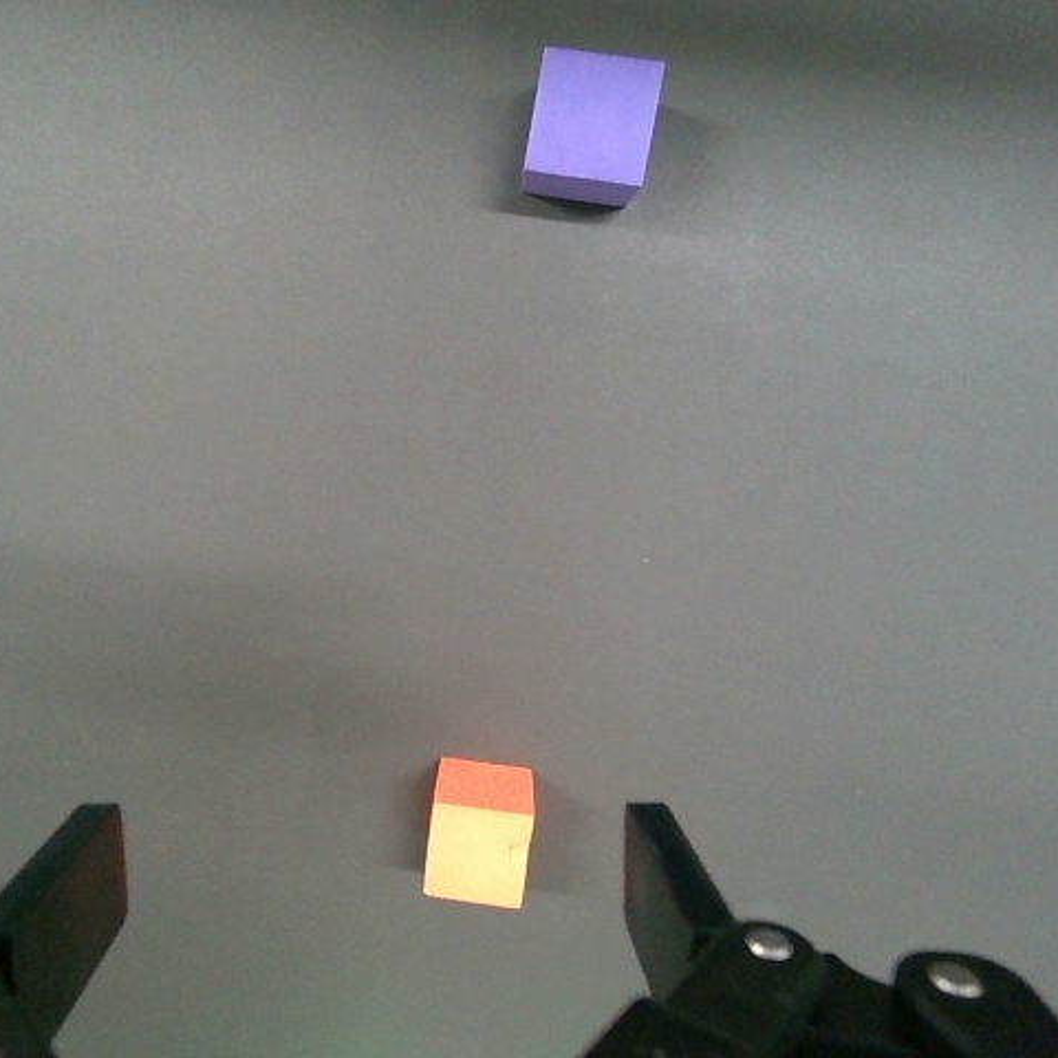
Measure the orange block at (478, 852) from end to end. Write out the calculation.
Actual size ≈ 8.5 cm
Edge pixels: (472, 903), (489, 763)
Size in the image = √((489 - 472)² + (903 - 763)²) = 141 px
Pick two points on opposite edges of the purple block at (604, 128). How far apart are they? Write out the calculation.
Actual size ≈ 6.1 cm
Edge pixels: (532, 117), (652, 136)
Size in the image = √((652 - 532)² + (136 - 117)²) = 121 px
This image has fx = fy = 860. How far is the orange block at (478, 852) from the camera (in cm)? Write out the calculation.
Distance from the camera = focal length · actual size / size in the image = 860 · 8.5 / 141 = 51.8 cm
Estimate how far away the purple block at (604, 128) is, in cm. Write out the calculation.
Distance from the camera = focal length · actual size / size in the image = 860 · 6.1 / 121 = 43.4 cm
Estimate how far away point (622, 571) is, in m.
0.526
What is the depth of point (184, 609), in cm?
56.2
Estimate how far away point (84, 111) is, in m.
0.509
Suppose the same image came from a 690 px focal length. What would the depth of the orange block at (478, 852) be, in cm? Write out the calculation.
Distance from the camera = focal length · actual size / size in the image = 690 · 8.5 / 141 = 41.6 cm
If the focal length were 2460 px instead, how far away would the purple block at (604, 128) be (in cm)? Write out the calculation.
Distance from the camera = focal length · actual size / size in the image = 2460 · 6.1 / 121 = 124.0 cm
